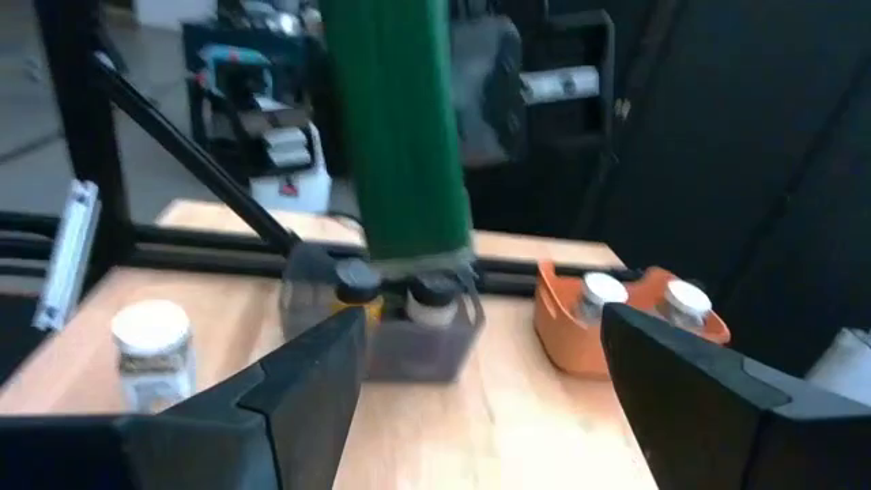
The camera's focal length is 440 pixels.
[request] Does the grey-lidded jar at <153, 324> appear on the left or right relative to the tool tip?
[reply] left
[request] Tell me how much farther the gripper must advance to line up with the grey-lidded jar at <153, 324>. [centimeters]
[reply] 17.6
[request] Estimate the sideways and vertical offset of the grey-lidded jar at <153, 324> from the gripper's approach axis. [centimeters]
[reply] 21.4 to the left and 10.5 down
